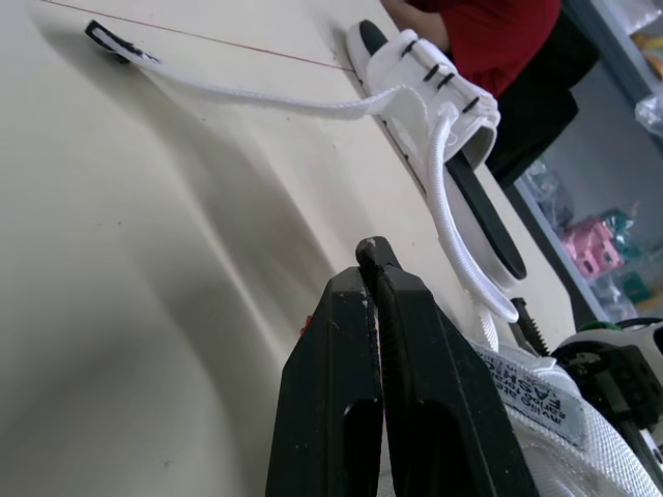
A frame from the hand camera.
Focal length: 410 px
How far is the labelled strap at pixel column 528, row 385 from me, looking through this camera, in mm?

103 mm

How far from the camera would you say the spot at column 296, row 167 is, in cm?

18.5 cm

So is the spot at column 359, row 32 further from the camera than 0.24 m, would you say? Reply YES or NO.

YES

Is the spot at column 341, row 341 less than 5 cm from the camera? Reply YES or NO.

NO

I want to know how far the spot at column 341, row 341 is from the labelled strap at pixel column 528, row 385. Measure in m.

0.064 m

